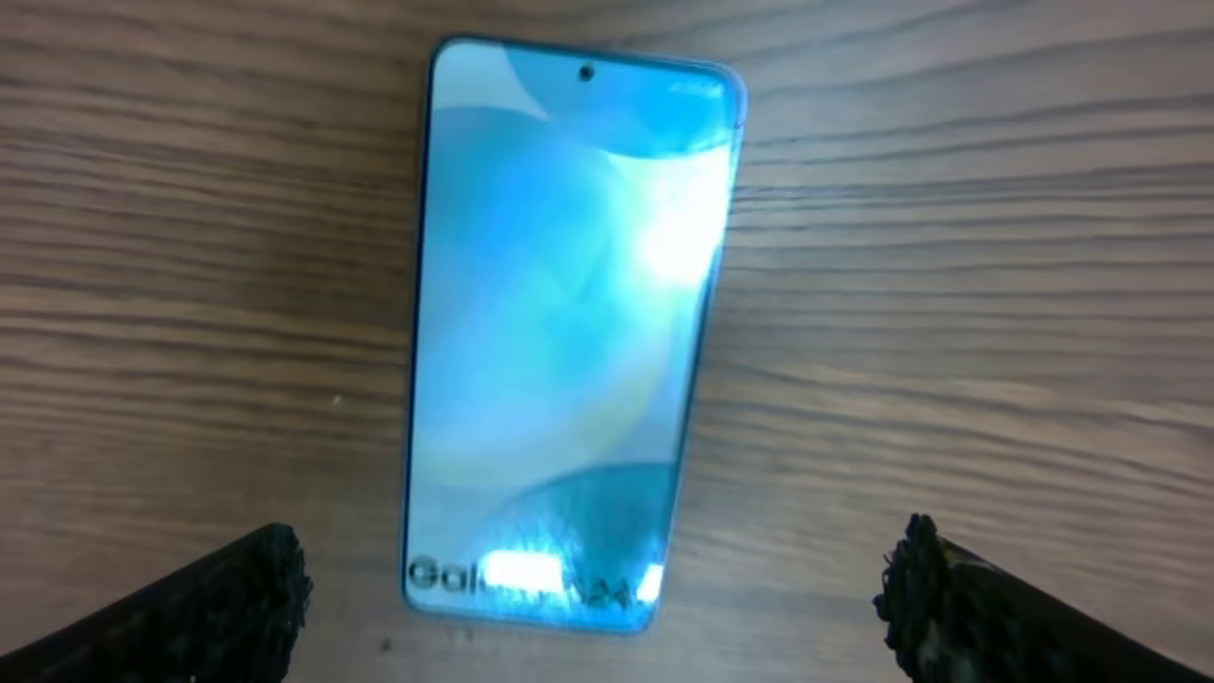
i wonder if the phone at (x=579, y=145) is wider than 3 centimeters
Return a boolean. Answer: true
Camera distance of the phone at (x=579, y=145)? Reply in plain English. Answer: The depth is 14.6 centimeters.
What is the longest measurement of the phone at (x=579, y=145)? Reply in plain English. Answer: Maybe 15.4 centimeters.
